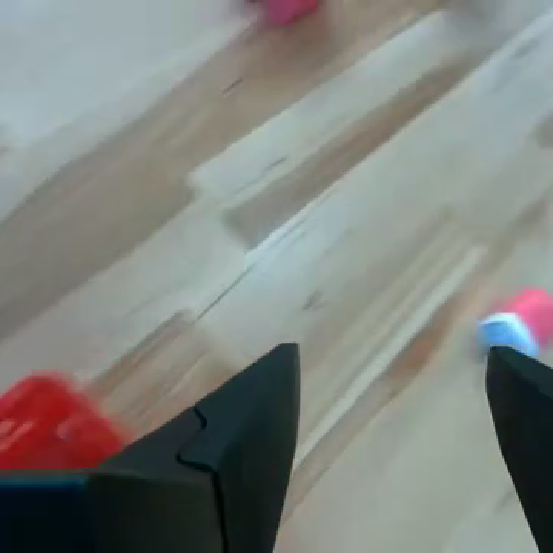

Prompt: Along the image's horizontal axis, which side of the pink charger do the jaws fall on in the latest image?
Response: Left.

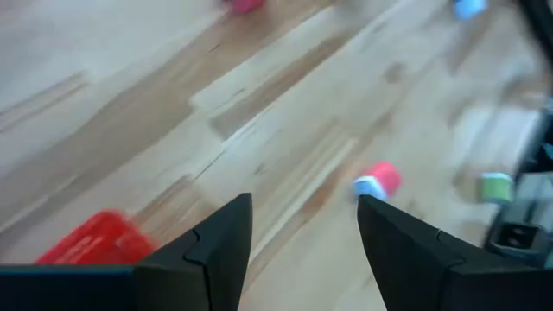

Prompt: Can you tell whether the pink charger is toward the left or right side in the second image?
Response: Right.

